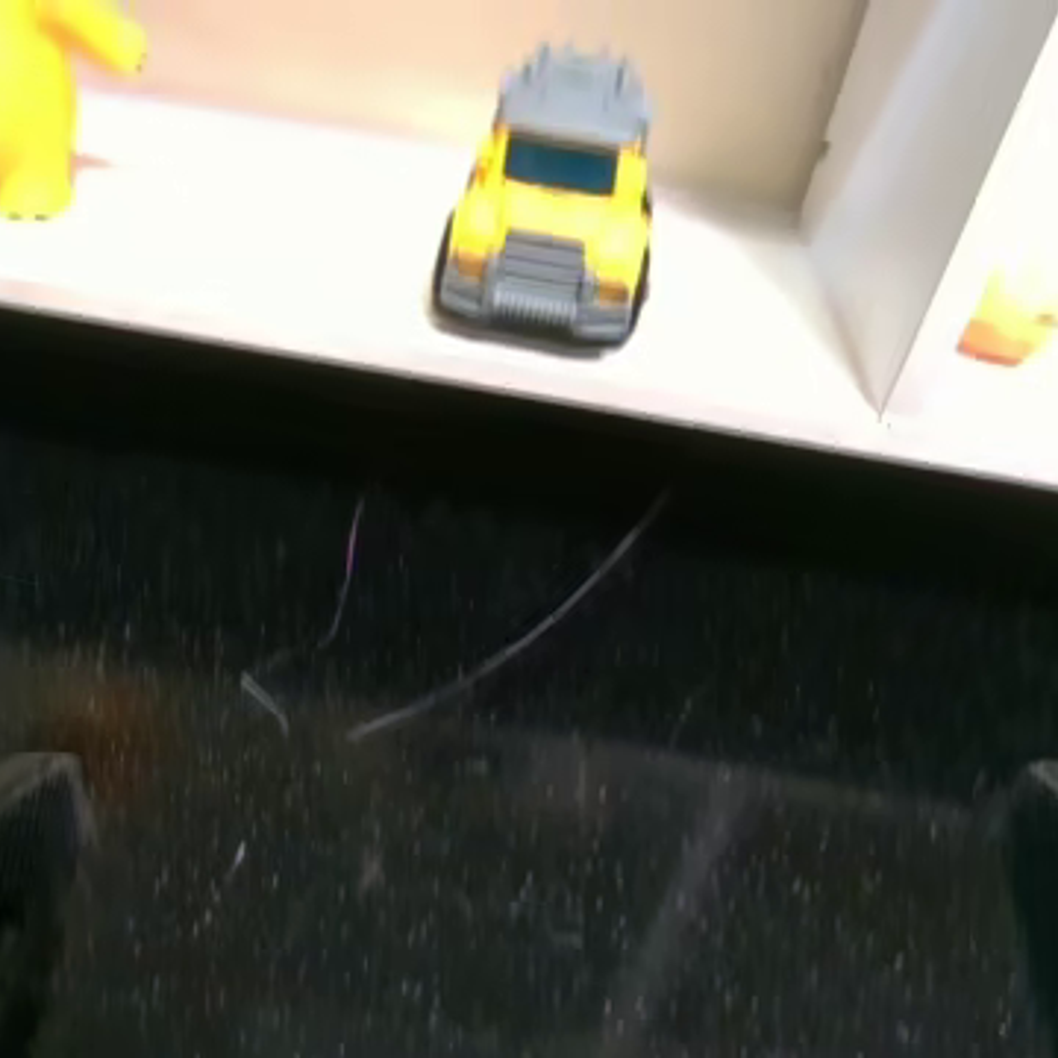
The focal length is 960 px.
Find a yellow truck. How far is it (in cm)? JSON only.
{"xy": [542, 268], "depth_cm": 26.2}
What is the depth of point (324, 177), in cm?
37.8
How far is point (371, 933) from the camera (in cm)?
23.6
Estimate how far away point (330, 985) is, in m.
0.22
